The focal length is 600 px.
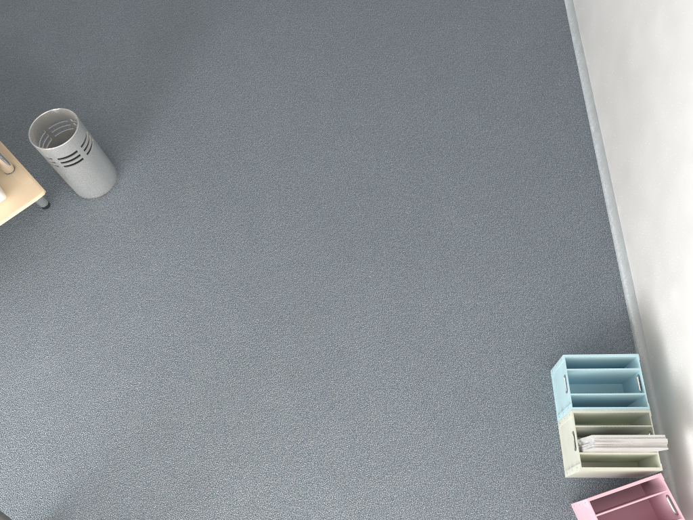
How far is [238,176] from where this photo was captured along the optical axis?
8.86ft

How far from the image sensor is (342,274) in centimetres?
244

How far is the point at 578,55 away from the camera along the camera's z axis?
9.24 ft

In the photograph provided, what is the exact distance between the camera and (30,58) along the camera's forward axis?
124 inches

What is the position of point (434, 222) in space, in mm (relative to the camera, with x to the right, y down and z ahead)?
(369, -157, 2507)

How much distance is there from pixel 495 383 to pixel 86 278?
67.5 inches

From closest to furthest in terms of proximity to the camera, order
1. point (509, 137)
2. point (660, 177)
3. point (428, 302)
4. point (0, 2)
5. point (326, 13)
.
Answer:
point (660, 177) → point (428, 302) → point (509, 137) → point (326, 13) → point (0, 2)

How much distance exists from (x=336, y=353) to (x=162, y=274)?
82 cm

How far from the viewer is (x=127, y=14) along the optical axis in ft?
10.6

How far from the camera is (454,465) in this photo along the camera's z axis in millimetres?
2077

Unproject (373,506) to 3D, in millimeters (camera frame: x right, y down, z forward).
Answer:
(93, 839, 2041)

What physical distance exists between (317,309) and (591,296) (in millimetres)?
1061

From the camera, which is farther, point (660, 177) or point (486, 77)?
point (486, 77)

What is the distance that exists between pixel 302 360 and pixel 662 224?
136cm

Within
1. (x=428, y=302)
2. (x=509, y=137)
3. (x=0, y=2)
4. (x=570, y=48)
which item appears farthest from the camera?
(x=0, y=2)

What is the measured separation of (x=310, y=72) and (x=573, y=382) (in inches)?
73.0

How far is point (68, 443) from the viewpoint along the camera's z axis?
223 cm

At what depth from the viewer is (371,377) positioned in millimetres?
2239

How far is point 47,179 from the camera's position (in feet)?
9.12

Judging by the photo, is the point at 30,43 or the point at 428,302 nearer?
the point at 428,302

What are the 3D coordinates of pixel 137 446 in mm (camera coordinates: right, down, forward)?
(-768, 683, 2200)

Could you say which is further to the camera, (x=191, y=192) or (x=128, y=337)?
(x=191, y=192)

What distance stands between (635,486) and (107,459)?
6.05 feet
